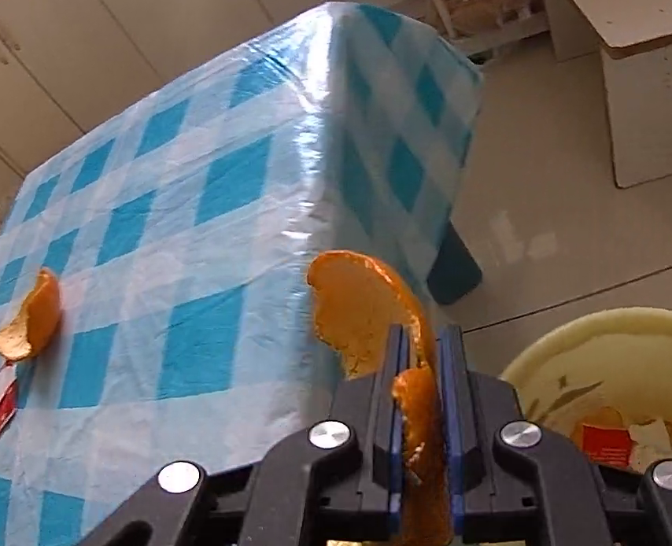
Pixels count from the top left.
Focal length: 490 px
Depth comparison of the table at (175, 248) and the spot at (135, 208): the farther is the spot at (135, 208).
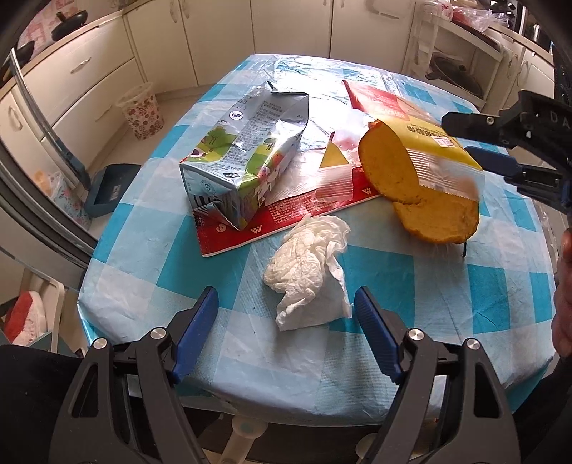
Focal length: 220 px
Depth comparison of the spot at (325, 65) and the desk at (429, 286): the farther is the spot at (325, 65).
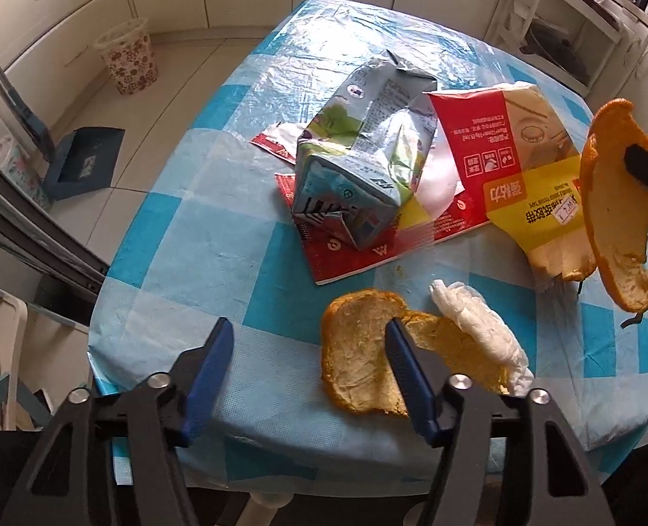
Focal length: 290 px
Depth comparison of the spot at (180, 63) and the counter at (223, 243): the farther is the spot at (180, 63).
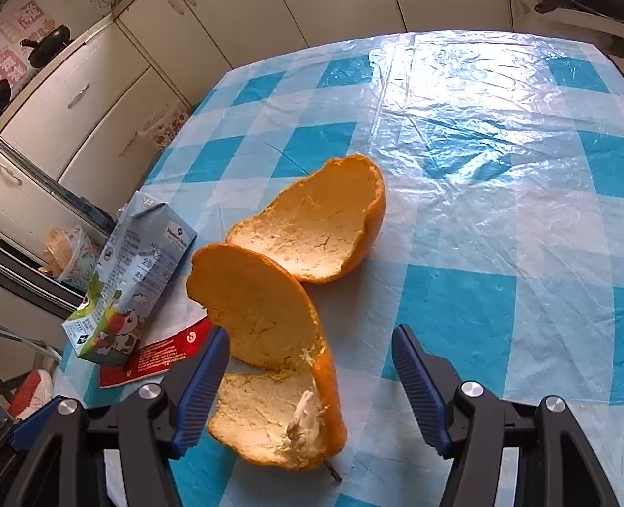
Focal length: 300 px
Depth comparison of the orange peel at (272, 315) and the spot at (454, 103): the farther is the spot at (454, 103).
